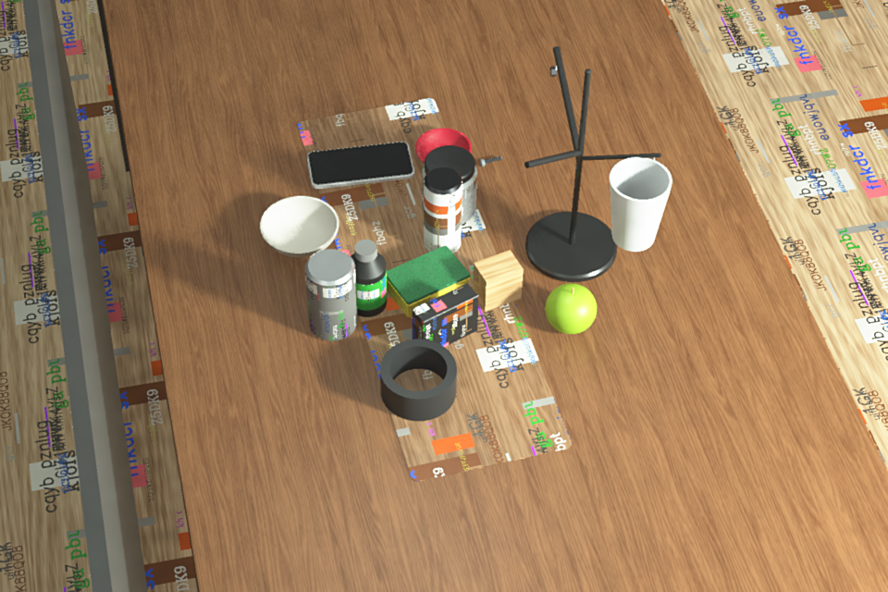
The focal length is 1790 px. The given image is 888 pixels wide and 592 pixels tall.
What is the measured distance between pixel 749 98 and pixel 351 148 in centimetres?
135.7

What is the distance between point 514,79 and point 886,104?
4.159 feet

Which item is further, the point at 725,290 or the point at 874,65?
the point at 874,65

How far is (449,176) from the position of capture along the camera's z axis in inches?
97.27

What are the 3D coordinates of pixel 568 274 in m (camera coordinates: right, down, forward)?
(0.175, -0.031, 2.516)

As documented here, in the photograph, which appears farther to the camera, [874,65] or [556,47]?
[874,65]

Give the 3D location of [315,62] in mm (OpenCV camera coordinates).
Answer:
(-202, -369, 2825)

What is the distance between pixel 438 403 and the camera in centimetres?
234.3

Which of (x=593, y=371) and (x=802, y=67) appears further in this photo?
(x=802, y=67)

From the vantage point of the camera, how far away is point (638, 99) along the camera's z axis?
2.777m

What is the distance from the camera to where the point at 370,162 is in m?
2.665

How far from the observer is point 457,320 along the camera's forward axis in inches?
95.15

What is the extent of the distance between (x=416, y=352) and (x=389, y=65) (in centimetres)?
61.9

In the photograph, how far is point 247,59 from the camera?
2.827 metres

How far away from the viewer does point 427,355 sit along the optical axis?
2.392 meters

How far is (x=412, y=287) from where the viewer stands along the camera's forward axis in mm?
2469

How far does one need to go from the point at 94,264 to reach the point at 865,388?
139.9 cm

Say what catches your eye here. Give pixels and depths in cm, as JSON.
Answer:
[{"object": "box", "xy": [447, 316], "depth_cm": 239.7}]
